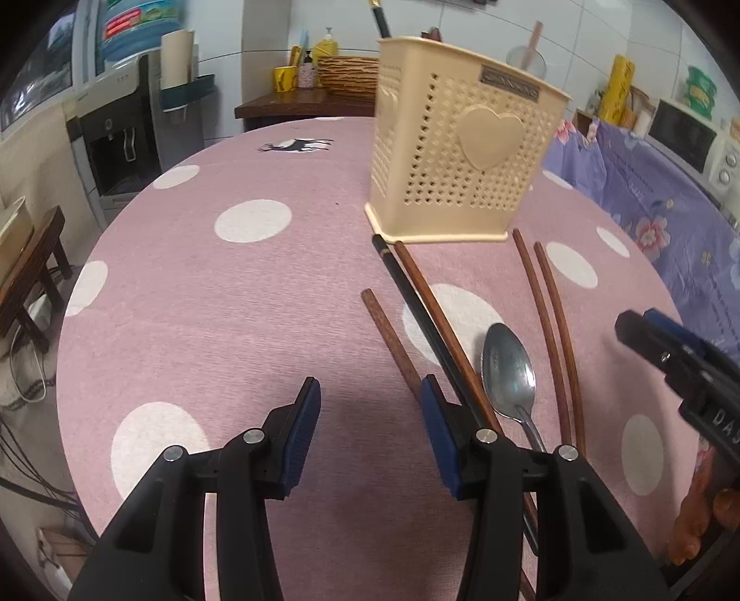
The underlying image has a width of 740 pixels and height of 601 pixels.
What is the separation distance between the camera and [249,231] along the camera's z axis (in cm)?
21.4

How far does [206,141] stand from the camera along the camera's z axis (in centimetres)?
72.0

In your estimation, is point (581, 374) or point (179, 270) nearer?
point (581, 374)

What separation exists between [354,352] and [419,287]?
0.065m

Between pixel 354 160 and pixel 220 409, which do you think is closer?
pixel 220 409

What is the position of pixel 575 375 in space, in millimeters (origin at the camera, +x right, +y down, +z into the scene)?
(141, 45, 154)

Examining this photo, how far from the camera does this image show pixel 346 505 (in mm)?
104

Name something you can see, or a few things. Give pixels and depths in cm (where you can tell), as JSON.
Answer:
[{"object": "black chopstick", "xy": [426, 319], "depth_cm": 16.9}, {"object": "metal spoon", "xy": [508, 370], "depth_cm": 13.9}, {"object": "water dispenser", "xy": [125, 134]}, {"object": "cream perforated utensil holder", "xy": [463, 157], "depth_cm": 16.9}, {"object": "low stool", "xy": [28, 259]}]

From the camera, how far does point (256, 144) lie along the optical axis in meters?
0.356

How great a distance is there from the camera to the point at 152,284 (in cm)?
16.8

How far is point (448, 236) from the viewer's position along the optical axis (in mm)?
228

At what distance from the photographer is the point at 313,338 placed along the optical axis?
0.158m

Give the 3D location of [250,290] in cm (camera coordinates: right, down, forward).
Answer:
(-7.9, -1.3, 17.5)

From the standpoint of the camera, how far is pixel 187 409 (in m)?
0.120

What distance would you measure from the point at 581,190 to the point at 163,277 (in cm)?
95.4

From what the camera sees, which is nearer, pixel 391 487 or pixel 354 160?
pixel 391 487

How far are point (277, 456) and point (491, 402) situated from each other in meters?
0.116

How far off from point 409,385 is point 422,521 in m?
0.071
